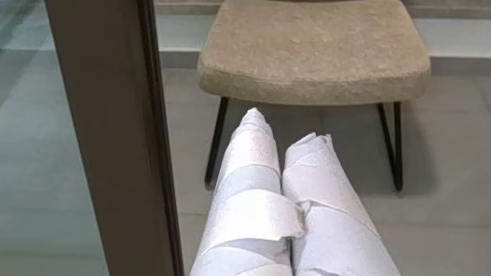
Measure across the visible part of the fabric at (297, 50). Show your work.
True size: about 63.6 cm
Opposite edges: (203, 50), (427, 51)
Size in the image = sqrt((427 - 203)^2 + (51 - 50)^2) = 224 px
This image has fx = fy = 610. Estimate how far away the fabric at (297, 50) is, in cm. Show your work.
Depth = focal length * true size / size in the image = 610 * 63.6 / 224 = 173.2 cm
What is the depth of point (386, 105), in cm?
222.5
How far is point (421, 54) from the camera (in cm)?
169.3
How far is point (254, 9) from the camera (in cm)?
199.9
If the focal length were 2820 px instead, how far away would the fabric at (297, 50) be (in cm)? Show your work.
Depth = focal length * true size / size in the image = 2820 * 63.6 / 224 = 800.7 cm
